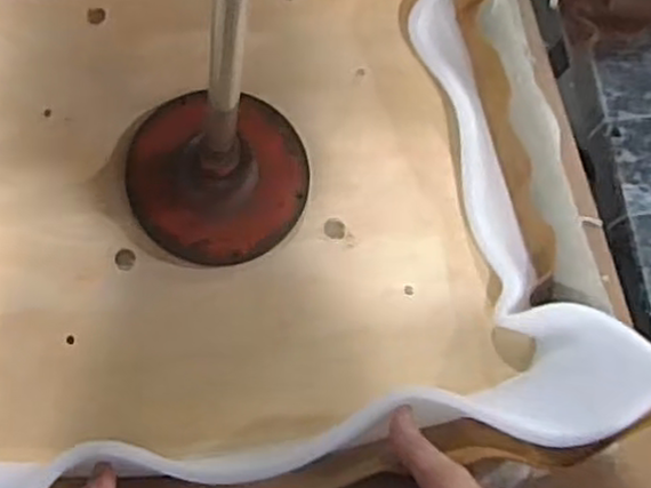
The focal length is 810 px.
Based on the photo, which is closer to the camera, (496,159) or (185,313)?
(185,313)

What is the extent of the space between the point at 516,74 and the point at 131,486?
44.0cm

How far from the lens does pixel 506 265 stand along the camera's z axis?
2.172 ft

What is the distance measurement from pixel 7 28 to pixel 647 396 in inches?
22.29

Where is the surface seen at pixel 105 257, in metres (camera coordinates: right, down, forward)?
(-0.175, 0.011, 0.632)

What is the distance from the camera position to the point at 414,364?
2.110ft

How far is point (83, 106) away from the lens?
2.148ft

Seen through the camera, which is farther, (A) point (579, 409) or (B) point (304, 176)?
(B) point (304, 176)

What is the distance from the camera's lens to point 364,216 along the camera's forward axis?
0.673m

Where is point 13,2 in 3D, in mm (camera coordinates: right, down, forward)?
(-272, -210, 672)

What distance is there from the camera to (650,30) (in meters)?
1.127

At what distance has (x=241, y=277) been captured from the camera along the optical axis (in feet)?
2.094

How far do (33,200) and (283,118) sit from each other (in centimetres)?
21.5

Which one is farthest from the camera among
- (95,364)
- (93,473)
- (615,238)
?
(615,238)

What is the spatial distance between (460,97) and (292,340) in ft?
0.802

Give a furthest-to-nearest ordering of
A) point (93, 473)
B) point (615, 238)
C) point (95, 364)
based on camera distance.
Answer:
point (615, 238), point (95, 364), point (93, 473)

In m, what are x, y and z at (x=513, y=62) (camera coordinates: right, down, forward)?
(0.153, -0.151, 0.692)

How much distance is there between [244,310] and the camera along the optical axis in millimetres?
631

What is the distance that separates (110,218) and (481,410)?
1.030ft

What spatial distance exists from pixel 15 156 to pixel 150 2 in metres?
0.176

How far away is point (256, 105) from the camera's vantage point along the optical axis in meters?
0.664

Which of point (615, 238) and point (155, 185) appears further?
point (615, 238)

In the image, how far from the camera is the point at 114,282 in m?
0.626
